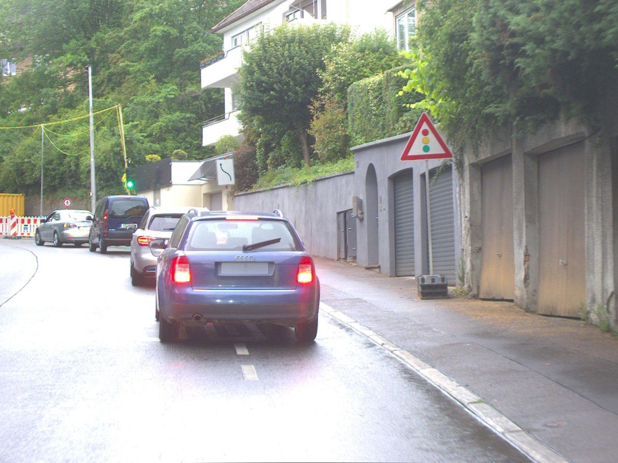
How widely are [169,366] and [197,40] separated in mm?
58808

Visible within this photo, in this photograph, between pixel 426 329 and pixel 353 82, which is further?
pixel 353 82

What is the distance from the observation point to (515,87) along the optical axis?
1418cm

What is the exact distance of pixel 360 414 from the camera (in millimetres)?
9785

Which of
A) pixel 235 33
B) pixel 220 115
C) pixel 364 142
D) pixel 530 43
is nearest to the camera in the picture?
pixel 530 43

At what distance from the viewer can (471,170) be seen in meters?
20.6

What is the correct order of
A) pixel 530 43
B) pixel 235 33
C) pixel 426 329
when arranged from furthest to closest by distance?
pixel 235 33, pixel 426 329, pixel 530 43

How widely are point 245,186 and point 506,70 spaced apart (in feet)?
107

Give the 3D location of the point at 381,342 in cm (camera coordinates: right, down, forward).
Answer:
(81, 123, 1484)

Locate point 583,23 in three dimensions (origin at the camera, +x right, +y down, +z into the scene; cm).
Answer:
(226, -170, 1092)

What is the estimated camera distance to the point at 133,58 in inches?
2851

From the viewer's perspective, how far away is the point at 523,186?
60.9ft

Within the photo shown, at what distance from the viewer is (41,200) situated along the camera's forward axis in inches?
2907

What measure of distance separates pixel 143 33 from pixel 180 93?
342 inches

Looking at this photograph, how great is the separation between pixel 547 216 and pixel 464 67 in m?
2.24

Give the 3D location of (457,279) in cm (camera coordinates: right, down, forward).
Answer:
(251, 81, 2236)

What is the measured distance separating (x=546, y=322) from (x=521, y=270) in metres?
2.51

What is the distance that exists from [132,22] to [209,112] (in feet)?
43.3

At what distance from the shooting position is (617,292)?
14.1 m

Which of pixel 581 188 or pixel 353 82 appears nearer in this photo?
pixel 581 188

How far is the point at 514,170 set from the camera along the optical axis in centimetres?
1915

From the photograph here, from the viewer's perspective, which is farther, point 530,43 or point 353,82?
point 353,82

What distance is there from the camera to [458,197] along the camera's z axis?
22.3 meters
